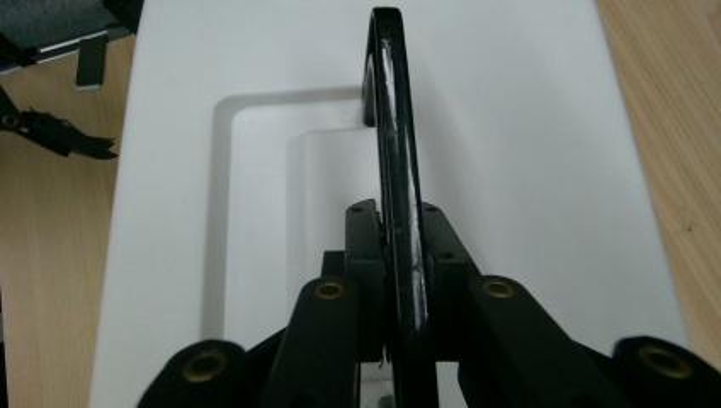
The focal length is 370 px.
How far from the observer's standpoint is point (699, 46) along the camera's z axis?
0.944 ft

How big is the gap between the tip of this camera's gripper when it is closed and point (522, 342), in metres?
0.060

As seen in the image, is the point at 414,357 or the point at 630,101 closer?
the point at 414,357

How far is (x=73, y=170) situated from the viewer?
0.292 meters

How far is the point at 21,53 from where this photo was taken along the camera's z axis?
31.7cm

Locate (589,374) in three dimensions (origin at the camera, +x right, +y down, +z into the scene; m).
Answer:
(0.031, 0.023, 0.050)

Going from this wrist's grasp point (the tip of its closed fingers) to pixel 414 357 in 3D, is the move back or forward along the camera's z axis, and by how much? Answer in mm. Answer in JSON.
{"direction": "back", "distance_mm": 44}

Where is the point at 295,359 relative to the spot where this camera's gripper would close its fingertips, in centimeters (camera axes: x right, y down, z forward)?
(-1.8, 1.7, -5.8)

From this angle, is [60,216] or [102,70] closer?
[60,216]

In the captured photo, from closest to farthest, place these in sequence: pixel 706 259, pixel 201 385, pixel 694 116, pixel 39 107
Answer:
pixel 201 385, pixel 706 259, pixel 694 116, pixel 39 107

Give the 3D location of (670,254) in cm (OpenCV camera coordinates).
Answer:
(21.1, 3.4, 24.9)

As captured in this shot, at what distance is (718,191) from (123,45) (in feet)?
1.580

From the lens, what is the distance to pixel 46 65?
0.319 m

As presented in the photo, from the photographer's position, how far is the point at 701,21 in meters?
0.293

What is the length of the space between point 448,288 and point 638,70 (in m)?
0.315

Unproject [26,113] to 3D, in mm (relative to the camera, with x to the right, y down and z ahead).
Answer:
(-164, -45, 181)

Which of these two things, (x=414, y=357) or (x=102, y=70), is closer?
(x=414, y=357)

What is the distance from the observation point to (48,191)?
0.288 meters

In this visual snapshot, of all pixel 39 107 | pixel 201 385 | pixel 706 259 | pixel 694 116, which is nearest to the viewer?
pixel 201 385

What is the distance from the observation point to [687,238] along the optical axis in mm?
251

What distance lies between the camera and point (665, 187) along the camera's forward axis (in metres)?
0.261

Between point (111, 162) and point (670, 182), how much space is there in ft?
1.381

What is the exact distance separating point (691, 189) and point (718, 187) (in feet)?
0.060

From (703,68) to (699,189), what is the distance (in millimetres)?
99

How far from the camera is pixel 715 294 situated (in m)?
0.241

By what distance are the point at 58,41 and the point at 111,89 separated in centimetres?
6.8

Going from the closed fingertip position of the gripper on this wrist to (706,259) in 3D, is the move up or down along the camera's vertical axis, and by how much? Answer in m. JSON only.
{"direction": "down", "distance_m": 0.031}
